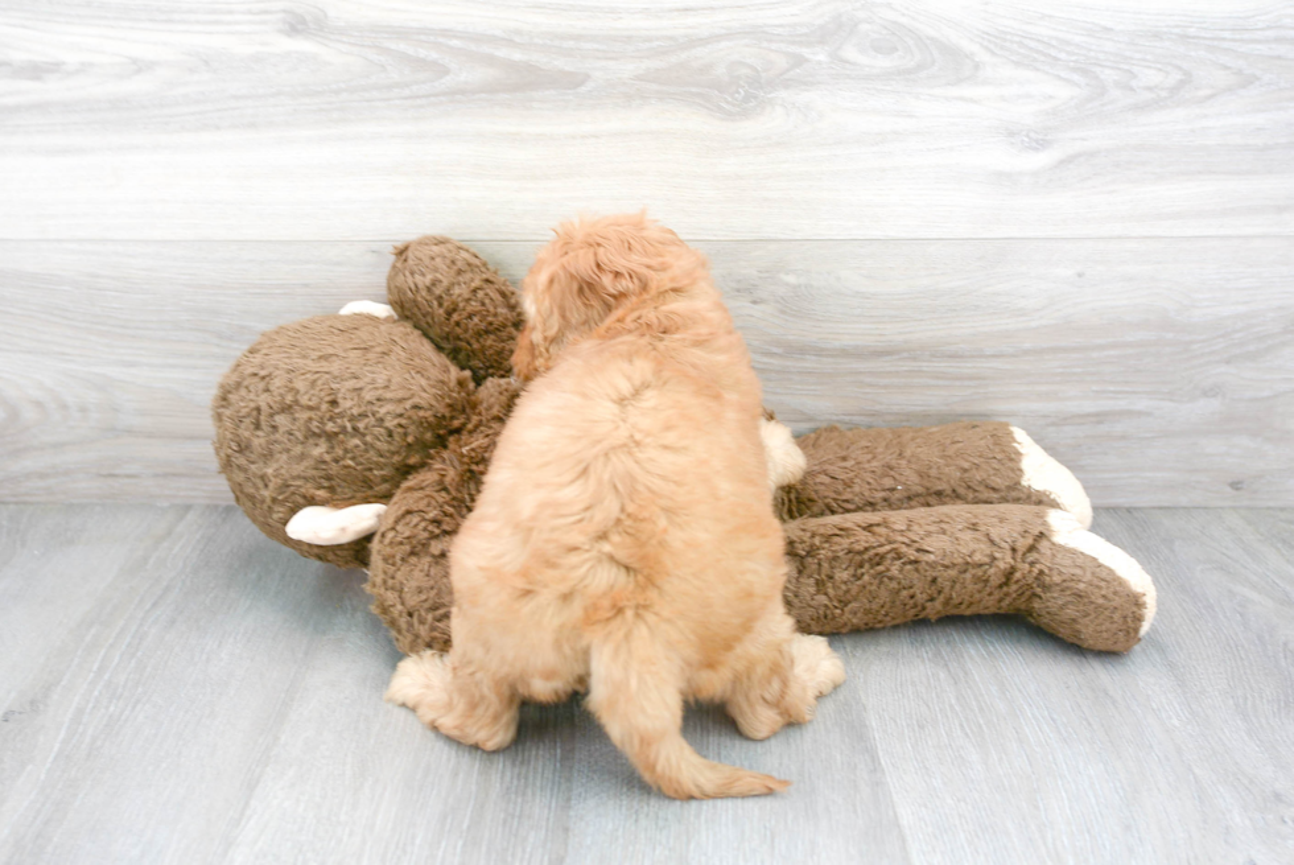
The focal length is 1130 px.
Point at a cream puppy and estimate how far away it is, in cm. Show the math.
Position in the image: (625, 524)
Endpoints: (629, 215), (641, 774)
Size in pixels = √((641 - 629)² + (774 - 215)²) = 559 px
Actual size ≈ 29.3 cm
Depth = focal length × actual size / size in pixels = 1130 × 29.3 / 559 = 59.2 cm
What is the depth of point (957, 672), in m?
0.715
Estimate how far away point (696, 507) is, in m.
0.576
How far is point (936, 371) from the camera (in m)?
0.833
